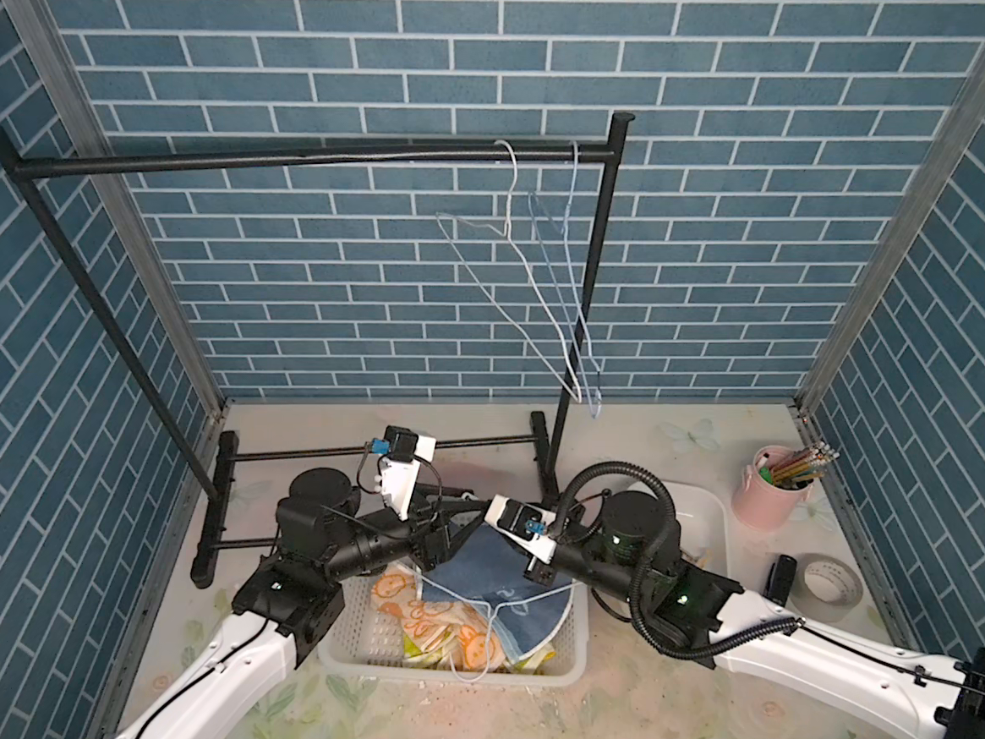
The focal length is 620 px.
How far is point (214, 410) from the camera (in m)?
1.257
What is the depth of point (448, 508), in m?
0.653
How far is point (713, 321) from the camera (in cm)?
113.3
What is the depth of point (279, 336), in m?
1.158
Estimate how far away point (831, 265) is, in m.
1.043
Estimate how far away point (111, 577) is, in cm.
93.5
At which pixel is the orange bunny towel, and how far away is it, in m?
(467, 635), 0.825 m
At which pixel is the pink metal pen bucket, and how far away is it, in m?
(766, 506), 1.018 m
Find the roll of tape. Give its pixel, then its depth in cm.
(824, 589), 98.6 cm
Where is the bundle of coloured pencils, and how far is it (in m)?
(807, 463), 0.933 m
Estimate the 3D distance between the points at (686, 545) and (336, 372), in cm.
73.0
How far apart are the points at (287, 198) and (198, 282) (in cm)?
24.5
